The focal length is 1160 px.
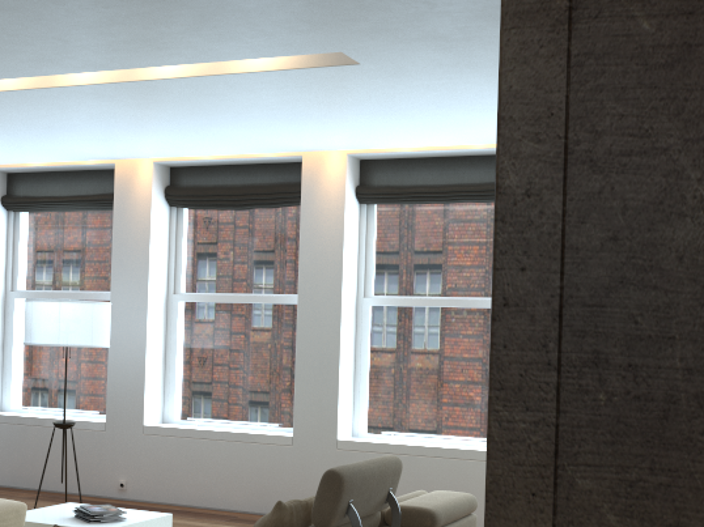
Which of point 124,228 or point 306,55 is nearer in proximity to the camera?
point 306,55

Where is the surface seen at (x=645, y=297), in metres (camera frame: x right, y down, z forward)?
(0.41, 0.05, 1.66)

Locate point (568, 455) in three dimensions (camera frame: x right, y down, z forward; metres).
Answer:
(0.31, 0.28, 1.68)

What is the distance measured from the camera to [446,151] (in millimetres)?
9241

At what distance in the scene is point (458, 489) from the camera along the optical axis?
897cm

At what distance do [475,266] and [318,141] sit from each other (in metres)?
1.64

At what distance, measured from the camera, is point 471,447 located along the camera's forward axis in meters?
9.09

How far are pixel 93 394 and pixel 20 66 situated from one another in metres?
4.70

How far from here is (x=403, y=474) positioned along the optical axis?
9138 mm

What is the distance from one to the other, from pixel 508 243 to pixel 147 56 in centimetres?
493

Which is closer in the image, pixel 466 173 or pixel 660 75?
pixel 660 75

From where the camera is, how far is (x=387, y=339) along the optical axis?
9.62 meters

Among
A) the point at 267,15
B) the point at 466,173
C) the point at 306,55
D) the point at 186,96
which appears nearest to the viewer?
the point at 267,15

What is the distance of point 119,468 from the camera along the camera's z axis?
1010 cm

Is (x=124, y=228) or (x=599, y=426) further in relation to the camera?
(x=124, y=228)

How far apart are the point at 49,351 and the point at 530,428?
9.72 metres

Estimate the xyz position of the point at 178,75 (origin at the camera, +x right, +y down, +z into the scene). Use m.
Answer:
(-1.02, -1.11, 6.85)

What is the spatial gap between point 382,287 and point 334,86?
300 centimetres

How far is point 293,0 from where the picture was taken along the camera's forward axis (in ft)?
17.2

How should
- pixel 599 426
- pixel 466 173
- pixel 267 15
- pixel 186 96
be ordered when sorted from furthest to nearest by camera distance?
pixel 466 173
pixel 186 96
pixel 267 15
pixel 599 426

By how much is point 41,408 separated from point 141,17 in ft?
20.1

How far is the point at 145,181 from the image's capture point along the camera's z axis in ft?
33.5

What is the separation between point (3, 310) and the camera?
11071mm
